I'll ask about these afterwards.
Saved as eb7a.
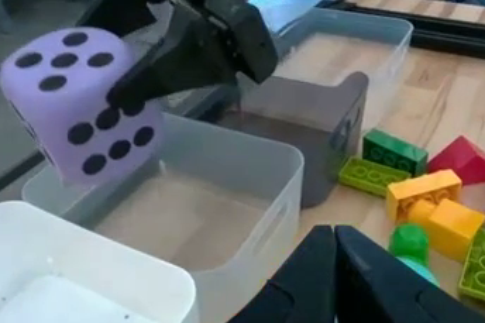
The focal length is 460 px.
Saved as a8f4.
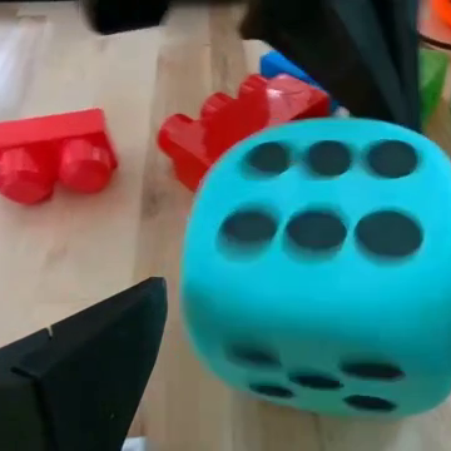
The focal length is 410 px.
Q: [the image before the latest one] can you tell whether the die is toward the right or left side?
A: left
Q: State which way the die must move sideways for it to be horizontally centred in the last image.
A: left
